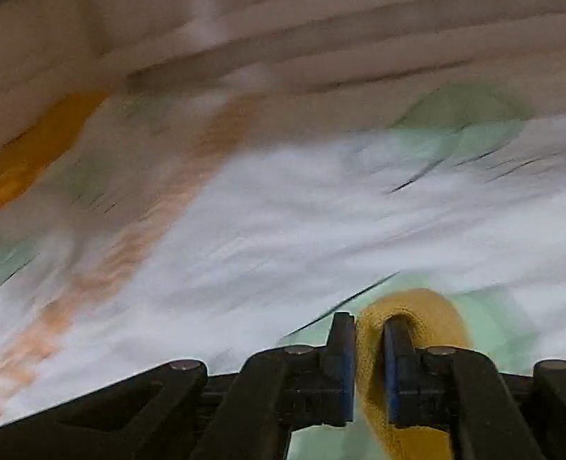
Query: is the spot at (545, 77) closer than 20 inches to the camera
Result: No
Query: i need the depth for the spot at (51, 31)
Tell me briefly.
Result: I'd estimate 46.2 inches.
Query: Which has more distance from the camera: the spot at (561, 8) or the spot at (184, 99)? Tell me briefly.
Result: The more distant is the spot at (184, 99).
